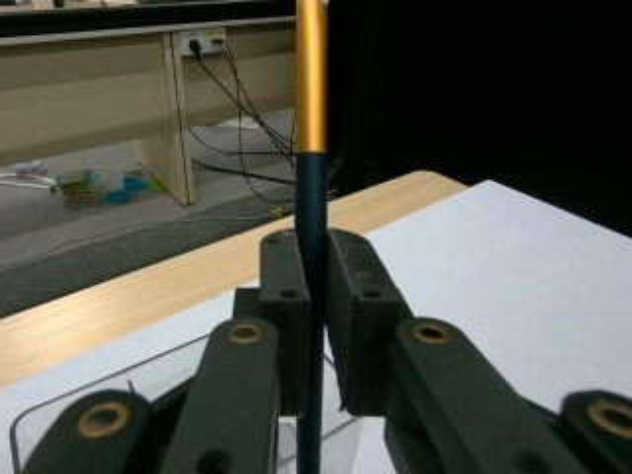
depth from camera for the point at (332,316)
0.3 ft
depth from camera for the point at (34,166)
6.7 ft
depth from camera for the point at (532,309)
1.2 ft
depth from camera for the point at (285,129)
6.8 ft
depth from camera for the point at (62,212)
5.6 ft
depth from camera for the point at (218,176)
6.7 ft
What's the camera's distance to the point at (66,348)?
1.1 ft
